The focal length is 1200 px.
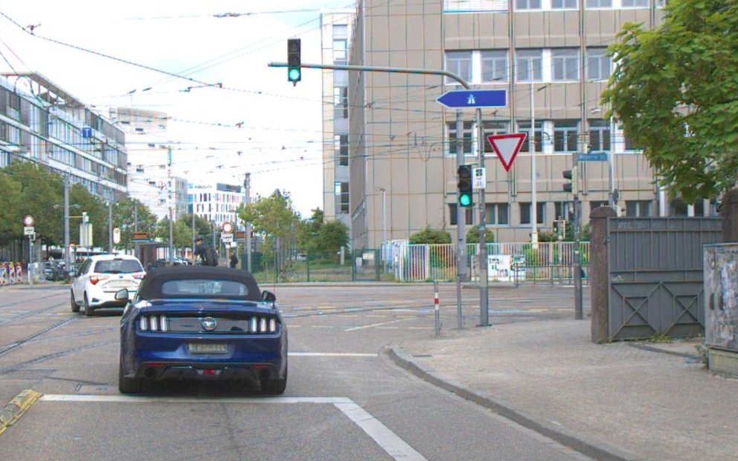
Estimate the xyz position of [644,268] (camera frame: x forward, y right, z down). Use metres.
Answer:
(18.42, 4.10, 0.55)

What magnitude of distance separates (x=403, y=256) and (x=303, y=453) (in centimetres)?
5801

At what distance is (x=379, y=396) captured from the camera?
529 inches

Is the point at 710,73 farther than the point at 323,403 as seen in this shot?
Yes

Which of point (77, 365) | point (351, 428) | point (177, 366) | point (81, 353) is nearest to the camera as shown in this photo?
point (351, 428)

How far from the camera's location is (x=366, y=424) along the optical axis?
36.5ft

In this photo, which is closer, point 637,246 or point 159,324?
point 159,324

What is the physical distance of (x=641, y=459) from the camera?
29.8ft

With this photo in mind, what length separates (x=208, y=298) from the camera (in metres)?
12.9

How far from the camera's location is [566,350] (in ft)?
56.7

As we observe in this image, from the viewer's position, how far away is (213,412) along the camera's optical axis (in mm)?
11755

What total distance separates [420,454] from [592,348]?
835 centimetres

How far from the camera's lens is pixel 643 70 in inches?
847

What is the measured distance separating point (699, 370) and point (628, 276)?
474 centimetres

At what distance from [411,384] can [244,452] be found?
5547 mm

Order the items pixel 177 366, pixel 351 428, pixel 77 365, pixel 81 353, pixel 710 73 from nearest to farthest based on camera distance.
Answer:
pixel 351 428, pixel 177 366, pixel 77 365, pixel 81 353, pixel 710 73

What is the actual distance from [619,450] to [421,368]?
7.07 metres

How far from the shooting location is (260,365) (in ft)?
40.1

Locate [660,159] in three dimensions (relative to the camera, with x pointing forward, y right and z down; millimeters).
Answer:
(21860, 5131, -1192)

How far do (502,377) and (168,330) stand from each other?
14.5ft

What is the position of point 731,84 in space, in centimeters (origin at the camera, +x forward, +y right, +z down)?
(2111, 612, -236)

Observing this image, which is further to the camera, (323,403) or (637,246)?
(637,246)

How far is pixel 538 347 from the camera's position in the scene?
59.6 feet
